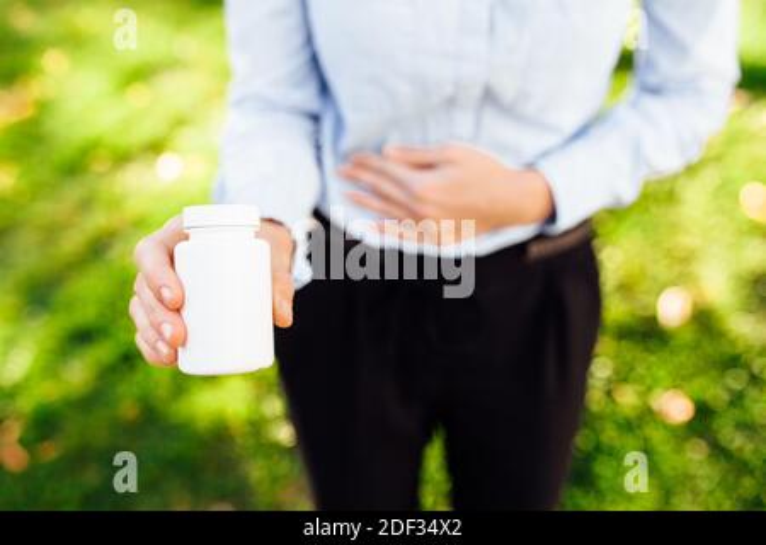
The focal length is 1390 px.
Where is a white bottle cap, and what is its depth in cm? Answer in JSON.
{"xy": [222, 215], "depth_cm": 82.2}
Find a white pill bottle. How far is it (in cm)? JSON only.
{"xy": [225, 292], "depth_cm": 83.0}
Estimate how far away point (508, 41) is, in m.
1.002
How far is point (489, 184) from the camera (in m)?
1.032
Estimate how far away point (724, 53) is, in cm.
106.1
